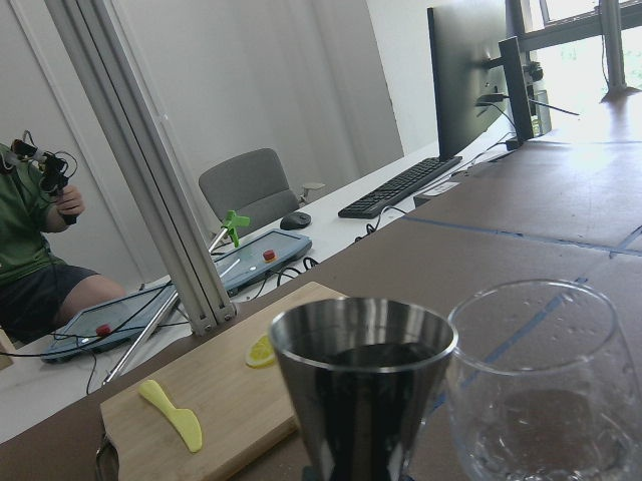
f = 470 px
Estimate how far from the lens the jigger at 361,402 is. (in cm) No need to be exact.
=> 16
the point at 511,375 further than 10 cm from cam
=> Yes.
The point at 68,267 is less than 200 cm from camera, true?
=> Yes.
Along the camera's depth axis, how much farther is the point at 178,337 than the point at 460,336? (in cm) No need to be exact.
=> 75
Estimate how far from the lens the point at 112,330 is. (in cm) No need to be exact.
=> 104
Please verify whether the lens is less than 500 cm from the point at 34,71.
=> Yes.
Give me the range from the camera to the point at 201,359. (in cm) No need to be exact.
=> 61
